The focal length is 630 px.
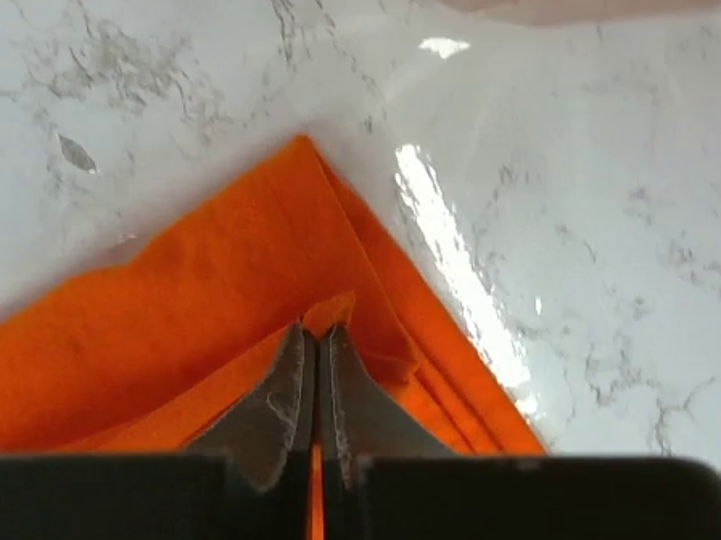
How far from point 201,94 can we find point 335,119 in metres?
0.038

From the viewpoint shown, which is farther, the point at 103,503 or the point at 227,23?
the point at 227,23

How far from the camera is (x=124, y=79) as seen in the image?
16.8 cm

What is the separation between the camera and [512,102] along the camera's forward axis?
17.5 centimetres

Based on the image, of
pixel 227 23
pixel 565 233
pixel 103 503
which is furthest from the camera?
pixel 565 233

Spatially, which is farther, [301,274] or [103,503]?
[301,274]

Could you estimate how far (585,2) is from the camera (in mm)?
168

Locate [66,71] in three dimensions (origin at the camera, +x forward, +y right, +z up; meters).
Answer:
(0.167, -0.081, 0.055)

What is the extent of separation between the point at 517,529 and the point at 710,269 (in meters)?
0.186

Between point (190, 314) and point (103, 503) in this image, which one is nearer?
point (103, 503)

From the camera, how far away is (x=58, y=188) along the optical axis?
6.91 inches

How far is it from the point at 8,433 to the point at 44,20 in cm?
12.2

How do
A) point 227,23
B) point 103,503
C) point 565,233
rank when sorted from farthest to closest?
point 565,233 > point 227,23 > point 103,503

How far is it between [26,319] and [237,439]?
0.131 metres

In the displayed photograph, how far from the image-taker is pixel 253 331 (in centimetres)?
18.4

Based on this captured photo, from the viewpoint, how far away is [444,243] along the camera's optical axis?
185 mm

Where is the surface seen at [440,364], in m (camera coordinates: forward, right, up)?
(0.191, 0.024, -0.028)

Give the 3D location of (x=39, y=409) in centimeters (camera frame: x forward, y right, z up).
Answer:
(18.6, -9.8, -4.2)

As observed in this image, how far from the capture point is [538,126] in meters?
0.177

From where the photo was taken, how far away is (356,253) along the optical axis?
0.179m

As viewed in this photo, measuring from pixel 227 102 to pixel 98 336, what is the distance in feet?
0.259

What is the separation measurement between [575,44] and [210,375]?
0.139m

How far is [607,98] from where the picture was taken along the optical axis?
176mm
